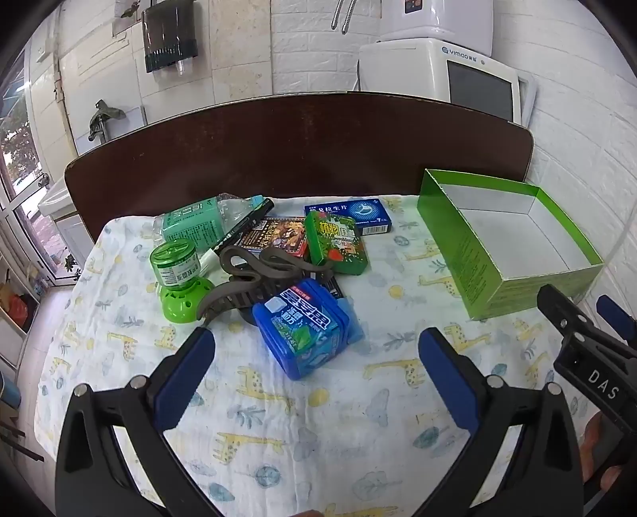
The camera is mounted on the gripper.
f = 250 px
How wide does the hand have to open to take the blue carton near x=301, y=323? Use millimeters. 57 mm.
how far away is the green-rimmed box from the camera in this shot
Use millimeters. 292 mm.
What's the depth of the blue carton near x=301, y=323 in this frame? Use millimeters. 159 mm.
